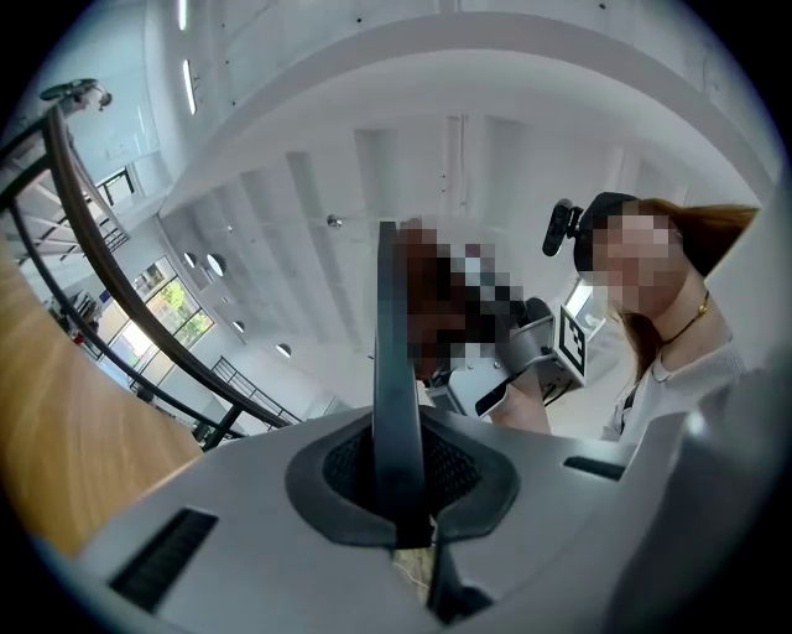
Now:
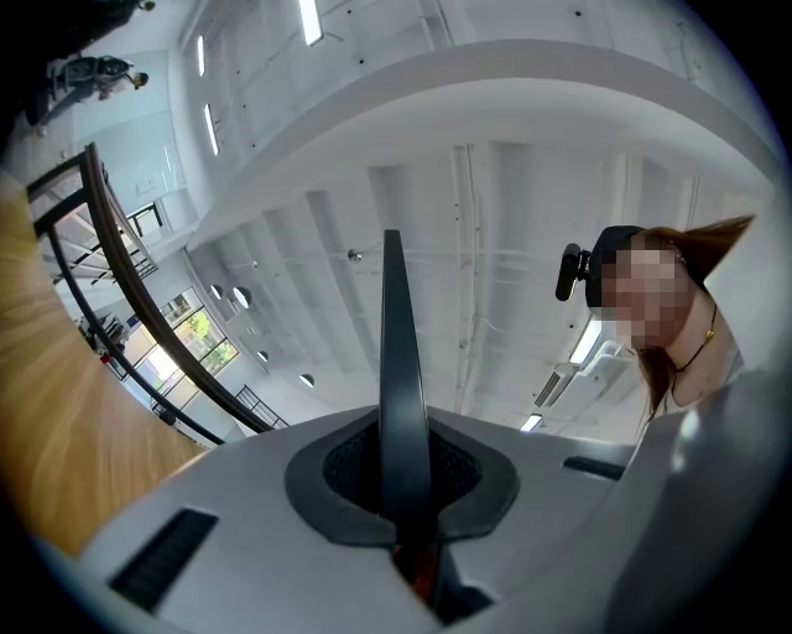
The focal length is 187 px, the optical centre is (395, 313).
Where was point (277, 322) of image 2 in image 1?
[253, 291]
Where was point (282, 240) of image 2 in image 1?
[259, 204]
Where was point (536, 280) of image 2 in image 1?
[517, 260]
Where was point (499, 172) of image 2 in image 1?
[492, 148]
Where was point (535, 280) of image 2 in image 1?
[516, 260]
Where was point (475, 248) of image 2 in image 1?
[460, 222]
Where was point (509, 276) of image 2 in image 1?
[490, 254]
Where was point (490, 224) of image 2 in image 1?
[477, 200]
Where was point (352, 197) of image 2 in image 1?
[335, 160]
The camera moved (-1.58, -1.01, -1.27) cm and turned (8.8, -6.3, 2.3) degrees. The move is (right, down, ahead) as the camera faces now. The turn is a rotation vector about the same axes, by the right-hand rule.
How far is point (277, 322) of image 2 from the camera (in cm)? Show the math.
Match in image 1: (253, 291)
Lens distortion: too large to triangulate
Depth ≈ 606.4 cm
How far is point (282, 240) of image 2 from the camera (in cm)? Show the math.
Match in image 1: (259, 204)
Lens distortion: too large to triangulate
Depth ≈ 409.6 cm
